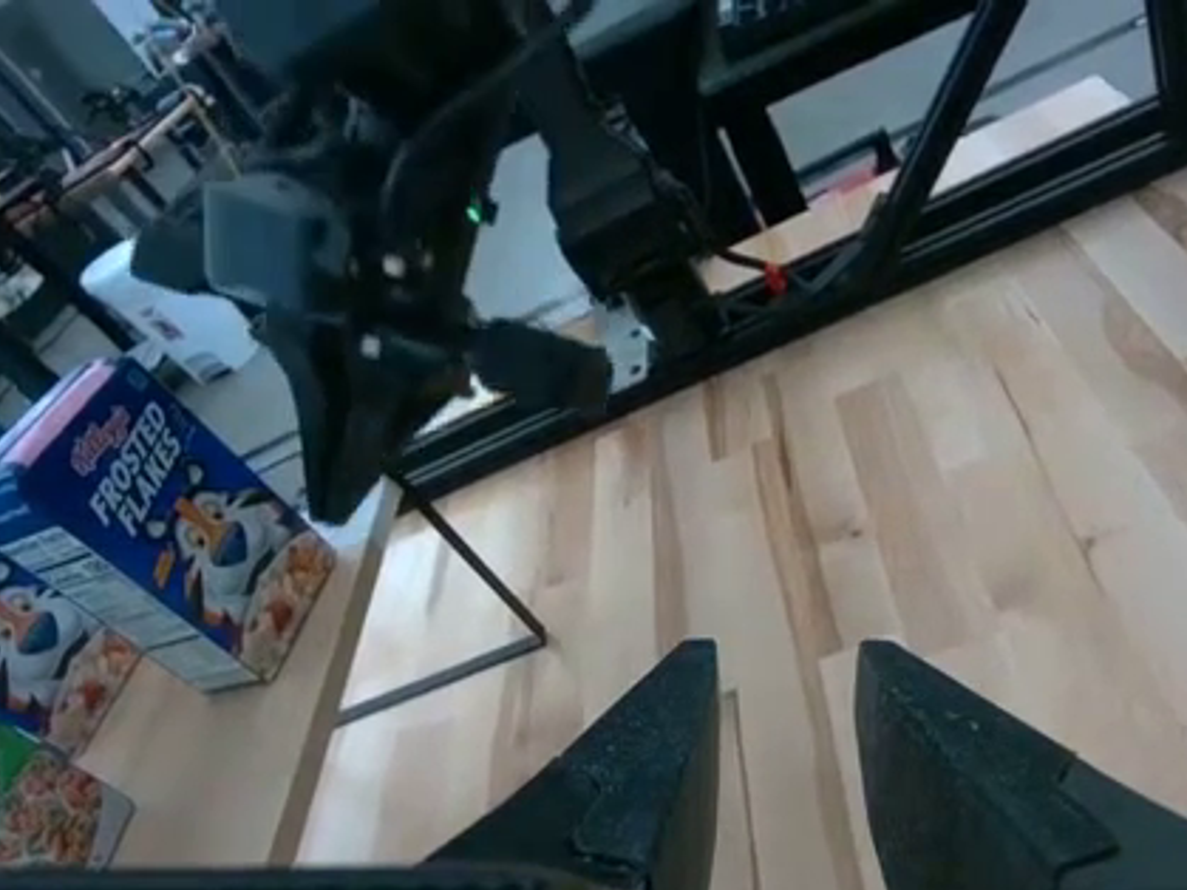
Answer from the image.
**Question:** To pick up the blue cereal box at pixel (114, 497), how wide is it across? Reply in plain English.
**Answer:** roughly 7.8 centimetres

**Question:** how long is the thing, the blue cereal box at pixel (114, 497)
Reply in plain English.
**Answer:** I make the blue cereal box at pixel (114, 497) about 12.8 centimetres.

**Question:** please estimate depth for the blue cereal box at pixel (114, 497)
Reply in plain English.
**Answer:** About 33.2 centimetres from the camera.

